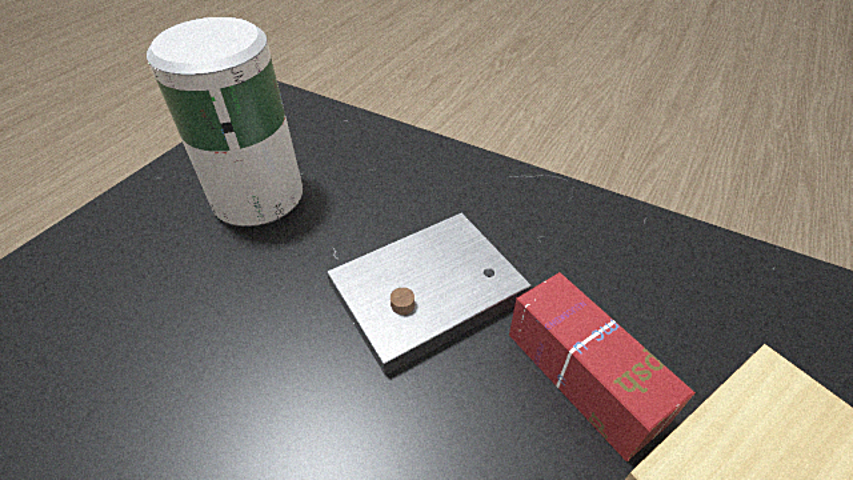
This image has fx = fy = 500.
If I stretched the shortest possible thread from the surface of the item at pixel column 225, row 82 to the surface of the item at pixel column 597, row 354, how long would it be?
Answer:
177 mm
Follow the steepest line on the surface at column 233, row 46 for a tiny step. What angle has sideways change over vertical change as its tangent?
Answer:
89 deg
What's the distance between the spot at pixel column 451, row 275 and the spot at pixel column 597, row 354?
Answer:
99 mm
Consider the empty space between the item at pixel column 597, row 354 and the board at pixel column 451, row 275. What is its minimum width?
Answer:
14 mm
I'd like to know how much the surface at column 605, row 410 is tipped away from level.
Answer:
90 deg
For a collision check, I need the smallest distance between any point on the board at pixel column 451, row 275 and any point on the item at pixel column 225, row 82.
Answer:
70 mm
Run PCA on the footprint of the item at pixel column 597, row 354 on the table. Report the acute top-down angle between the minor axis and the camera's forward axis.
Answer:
56 deg
